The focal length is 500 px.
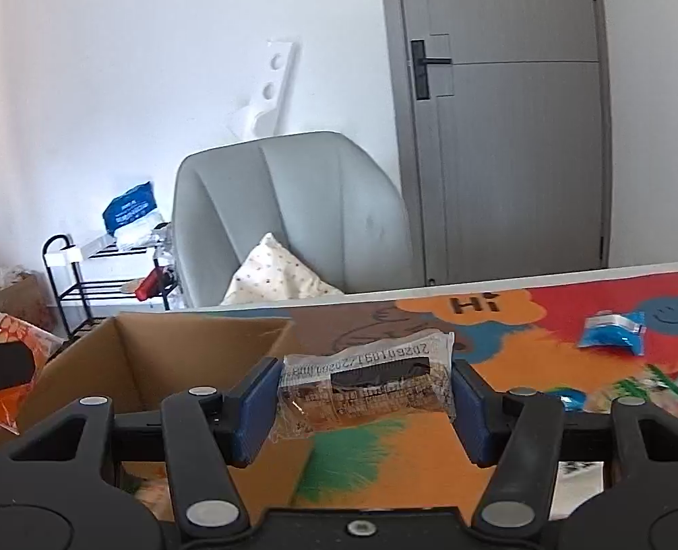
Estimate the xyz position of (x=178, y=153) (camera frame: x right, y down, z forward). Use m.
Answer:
(-0.675, -0.501, 2.001)

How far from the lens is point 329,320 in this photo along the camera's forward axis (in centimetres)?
54.7

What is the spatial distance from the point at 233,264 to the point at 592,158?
156.7 centimetres

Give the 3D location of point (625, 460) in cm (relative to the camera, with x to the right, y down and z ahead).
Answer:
(4.5, 3.0, 6.7)

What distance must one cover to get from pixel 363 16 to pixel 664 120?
114.2 centimetres

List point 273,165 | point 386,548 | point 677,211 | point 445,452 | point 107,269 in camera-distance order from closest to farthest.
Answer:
point 386,548
point 445,452
point 273,165
point 677,211
point 107,269

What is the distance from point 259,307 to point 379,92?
1.44 m

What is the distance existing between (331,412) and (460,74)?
1.87m

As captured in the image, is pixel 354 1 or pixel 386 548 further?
pixel 354 1

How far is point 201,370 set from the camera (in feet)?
1.16

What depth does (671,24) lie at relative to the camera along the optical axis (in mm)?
1113

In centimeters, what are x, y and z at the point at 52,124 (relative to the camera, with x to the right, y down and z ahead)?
(-135.7, -68.3, 201.9)

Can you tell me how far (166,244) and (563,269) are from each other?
1.61 metres

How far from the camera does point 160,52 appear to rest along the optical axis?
1852 millimetres

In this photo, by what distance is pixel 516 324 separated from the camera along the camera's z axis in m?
0.48

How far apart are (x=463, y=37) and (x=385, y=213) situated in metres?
1.12

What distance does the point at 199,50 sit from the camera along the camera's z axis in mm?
1836

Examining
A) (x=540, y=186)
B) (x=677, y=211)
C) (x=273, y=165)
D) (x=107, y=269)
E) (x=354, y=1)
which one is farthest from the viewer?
(x=107, y=269)

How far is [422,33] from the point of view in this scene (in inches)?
67.75

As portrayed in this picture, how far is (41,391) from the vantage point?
27.9 cm

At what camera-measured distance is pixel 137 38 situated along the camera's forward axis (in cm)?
183.8

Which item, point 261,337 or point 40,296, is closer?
point 261,337
